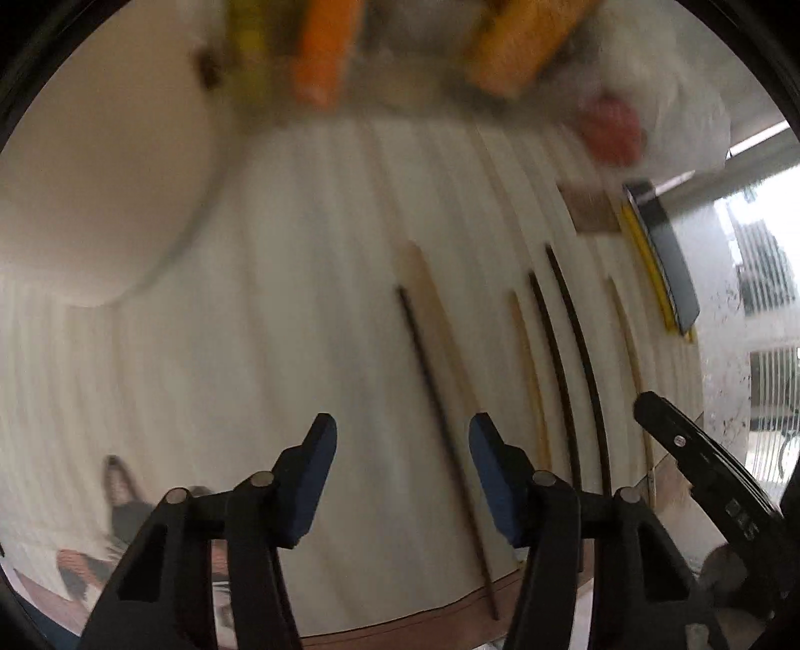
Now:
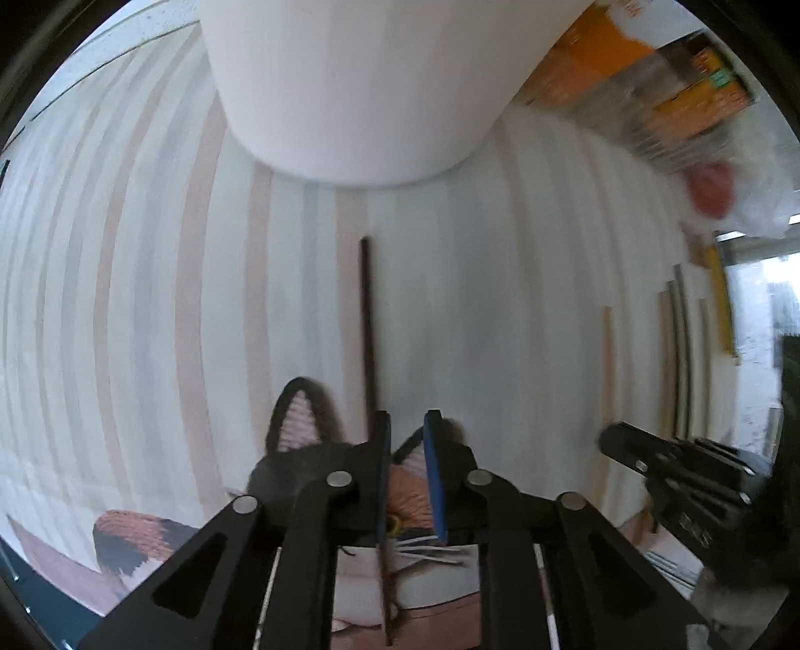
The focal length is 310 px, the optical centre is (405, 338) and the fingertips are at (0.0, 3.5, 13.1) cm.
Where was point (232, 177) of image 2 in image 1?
[57, 320]
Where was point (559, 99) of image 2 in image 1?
[322, 102]
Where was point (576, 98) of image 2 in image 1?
[338, 91]
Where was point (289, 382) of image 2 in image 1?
[105, 458]
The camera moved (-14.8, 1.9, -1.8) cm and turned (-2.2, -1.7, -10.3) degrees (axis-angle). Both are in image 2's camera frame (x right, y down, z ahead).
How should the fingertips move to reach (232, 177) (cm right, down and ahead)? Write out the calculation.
Match in image 1: (57, 320)
Lens distortion: too large to triangulate
Estimated depth ≈ 11.1 cm
Right of the camera ≈ -7.9 cm
Down from the camera ≈ -7.3 cm
Offset = (right, down, depth) - fingertips = (-7.9, -7.3, 11.1) - (0.0, 3.5, 13.1) = (-7.9, -10.8, -2.0) cm
Between the fingers? no
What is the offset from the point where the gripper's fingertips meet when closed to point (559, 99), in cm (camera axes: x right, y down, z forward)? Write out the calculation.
Match in image 1: (322, 102)
Lens distortion: too large to triangulate
Estimated depth ≈ 15.4 cm
Right of the camera ≈ 11.2 cm
Down from the camera ≈ -17.4 cm
Offset = (right, down, depth) - fingertips = (11.2, -17.4, 15.4) - (0.0, 3.5, 13.1) = (11.2, -20.9, 2.3) cm
Between the fingers? no
